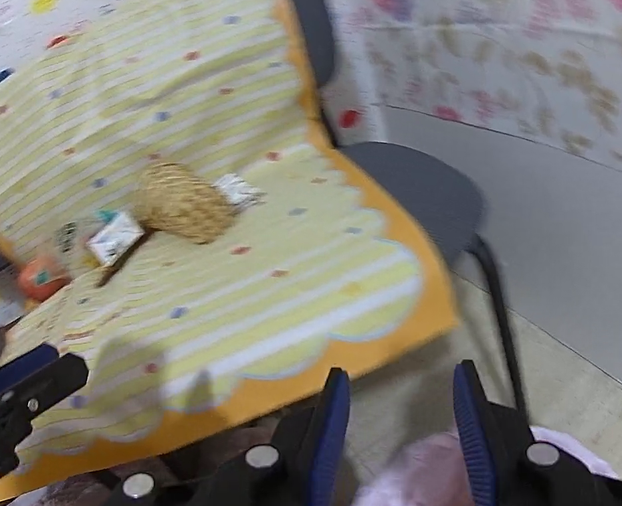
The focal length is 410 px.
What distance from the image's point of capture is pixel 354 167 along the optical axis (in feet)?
1.641

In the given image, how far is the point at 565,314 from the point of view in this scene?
2.133 ft

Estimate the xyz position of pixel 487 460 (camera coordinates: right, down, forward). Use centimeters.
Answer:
(3.4, 4.2, 6.9)

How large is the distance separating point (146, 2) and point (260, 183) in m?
0.358

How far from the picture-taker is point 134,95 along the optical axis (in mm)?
542

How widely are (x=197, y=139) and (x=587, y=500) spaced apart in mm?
625

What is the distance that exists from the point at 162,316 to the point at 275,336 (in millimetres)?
126

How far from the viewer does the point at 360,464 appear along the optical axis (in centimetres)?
66.3

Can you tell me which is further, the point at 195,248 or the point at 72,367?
the point at 195,248

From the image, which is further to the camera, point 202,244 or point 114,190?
point 114,190

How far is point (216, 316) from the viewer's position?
0.345 meters

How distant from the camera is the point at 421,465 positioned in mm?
361

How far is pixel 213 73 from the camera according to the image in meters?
0.558

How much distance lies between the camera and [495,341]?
771mm

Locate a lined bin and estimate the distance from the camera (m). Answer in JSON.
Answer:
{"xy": [393, 504], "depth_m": 0.343}

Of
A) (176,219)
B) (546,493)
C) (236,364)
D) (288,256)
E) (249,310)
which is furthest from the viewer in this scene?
(176,219)

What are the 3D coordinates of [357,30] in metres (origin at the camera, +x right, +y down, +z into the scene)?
(0.081, -0.499, 0.827)

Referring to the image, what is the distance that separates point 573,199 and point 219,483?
619 mm
